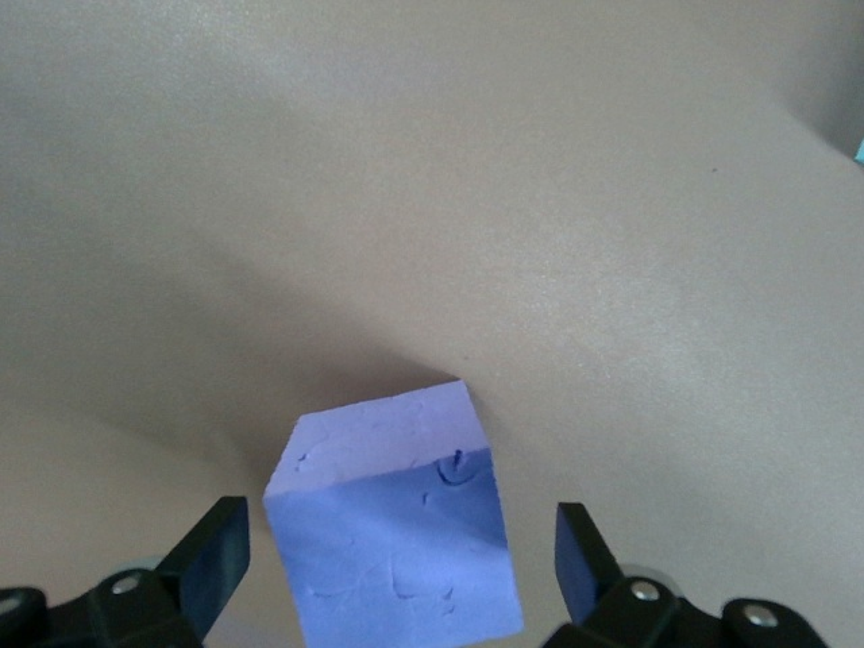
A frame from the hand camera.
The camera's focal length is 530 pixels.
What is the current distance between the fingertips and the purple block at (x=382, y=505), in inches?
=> 1.4 inches
